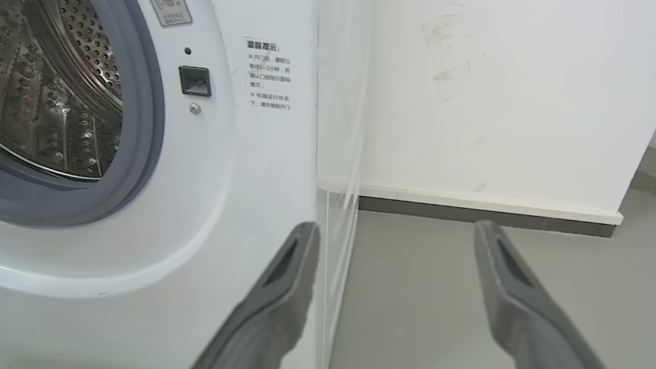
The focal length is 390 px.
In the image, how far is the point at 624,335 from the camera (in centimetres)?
66.4

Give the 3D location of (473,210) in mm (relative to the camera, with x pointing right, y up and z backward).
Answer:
(376, -66, -985)

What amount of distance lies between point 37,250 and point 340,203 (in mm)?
340

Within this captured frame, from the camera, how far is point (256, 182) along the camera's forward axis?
349 mm

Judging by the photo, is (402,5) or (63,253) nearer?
(63,253)

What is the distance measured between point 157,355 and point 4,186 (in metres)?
0.249

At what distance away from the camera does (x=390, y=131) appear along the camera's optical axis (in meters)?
0.944

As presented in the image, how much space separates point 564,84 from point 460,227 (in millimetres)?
415

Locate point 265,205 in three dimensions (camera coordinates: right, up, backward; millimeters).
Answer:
(-54, -18, -360)

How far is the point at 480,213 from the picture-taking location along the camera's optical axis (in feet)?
3.202

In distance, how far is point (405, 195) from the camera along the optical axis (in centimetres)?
101.1

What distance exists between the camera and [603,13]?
0.728 meters

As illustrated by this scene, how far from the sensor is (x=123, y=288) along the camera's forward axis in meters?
0.452

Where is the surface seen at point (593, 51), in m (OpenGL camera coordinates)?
(0.551, 0.282, -0.765)

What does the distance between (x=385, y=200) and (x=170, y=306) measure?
2.208 ft

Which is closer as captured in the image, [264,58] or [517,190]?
[264,58]

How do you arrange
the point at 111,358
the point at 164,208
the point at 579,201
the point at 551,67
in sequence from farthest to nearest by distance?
the point at 579,201
the point at 551,67
the point at 111,358
the point at 164,208

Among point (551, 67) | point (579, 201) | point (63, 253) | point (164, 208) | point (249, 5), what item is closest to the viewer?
point (249, 5)

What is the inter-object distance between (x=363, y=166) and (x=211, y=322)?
2.056 ft

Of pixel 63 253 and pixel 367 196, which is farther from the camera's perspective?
pixel 367 196

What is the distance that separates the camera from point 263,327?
0.266ft

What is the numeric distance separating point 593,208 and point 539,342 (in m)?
1.066

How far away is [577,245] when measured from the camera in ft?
3.010
